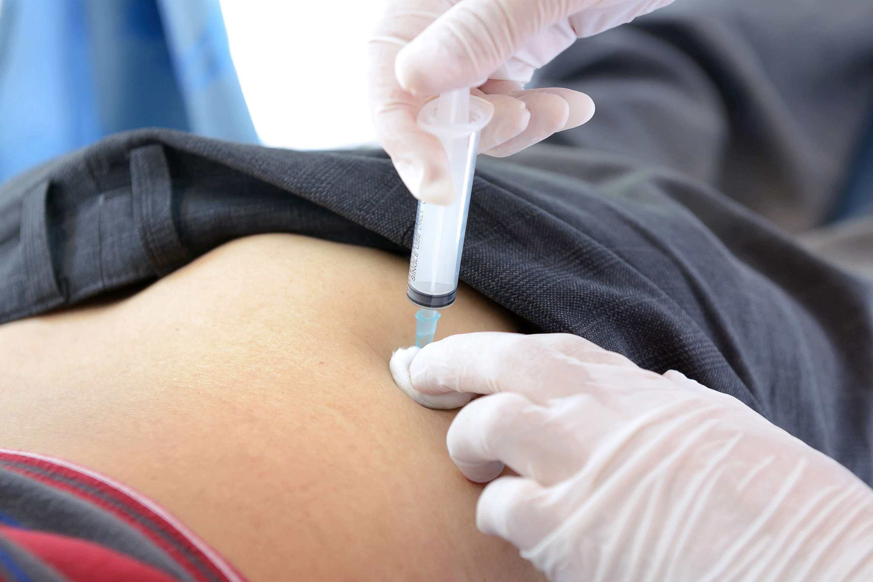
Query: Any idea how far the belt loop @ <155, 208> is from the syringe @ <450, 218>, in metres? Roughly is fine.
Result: 0.13 metres.
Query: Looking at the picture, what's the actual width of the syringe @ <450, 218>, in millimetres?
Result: 16 millimetres.
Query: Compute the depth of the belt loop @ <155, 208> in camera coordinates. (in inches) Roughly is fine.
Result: 13 inches.
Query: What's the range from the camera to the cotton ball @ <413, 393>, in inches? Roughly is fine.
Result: 11 inches.
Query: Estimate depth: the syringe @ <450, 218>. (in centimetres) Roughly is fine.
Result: 27 centimetres.
